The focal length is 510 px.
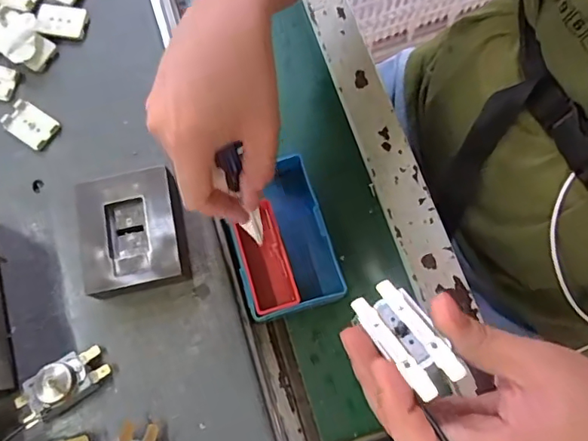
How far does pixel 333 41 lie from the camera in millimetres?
450

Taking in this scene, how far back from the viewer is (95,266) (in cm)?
34.2

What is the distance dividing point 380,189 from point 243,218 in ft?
0.430

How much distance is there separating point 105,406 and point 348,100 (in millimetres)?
299

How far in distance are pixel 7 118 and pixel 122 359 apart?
0.207 metres

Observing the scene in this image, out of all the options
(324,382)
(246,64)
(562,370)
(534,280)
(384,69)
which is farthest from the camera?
(384,69)

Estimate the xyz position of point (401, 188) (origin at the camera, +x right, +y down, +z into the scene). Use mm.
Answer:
(86, -26, 411)

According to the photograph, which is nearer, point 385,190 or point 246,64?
point 246,64

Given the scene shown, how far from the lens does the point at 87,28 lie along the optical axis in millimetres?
418

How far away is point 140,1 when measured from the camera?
0.437m

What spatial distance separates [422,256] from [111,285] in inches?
8.92

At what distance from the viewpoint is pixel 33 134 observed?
393mm

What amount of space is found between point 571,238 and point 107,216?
33.6 cm

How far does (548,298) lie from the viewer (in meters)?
0.441

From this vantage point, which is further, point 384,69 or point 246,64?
point 384,69

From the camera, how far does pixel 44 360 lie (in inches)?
13.85

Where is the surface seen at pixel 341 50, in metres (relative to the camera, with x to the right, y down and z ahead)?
(0.041, -0.148, 0.447)

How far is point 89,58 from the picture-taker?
0.414 m

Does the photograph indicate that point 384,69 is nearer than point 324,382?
No

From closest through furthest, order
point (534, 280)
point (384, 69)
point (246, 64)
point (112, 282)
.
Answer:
point (246, 64), point (112, 282), point (534, 280), point (384, 69)

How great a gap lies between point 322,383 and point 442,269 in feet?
0.411

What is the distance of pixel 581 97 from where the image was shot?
0.330m

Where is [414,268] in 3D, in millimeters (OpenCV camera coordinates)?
(92, 37, 392)
